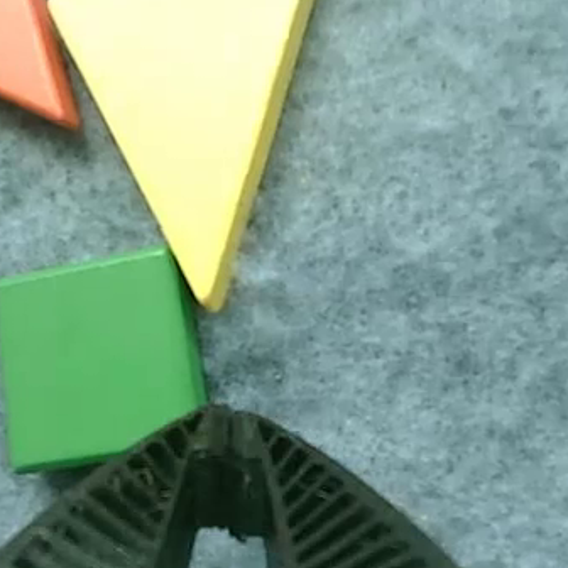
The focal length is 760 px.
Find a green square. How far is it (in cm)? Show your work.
Location: (98, 345)
Edges: (1, 375), (197, 343)
Apparent size = √((197 − 1)² + (375 − 343)²) = 199 px
Actual size ≈ 3.6 cm
Depth = focal length × actual size ÷ apparent size = 760 × 3.6 ÷ 199 = 13.7 cm
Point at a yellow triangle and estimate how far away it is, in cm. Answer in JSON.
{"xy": [181, 29], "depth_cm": 14.4}
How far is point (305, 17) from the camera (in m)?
0.141
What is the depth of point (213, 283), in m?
0.134
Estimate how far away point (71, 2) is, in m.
0.149
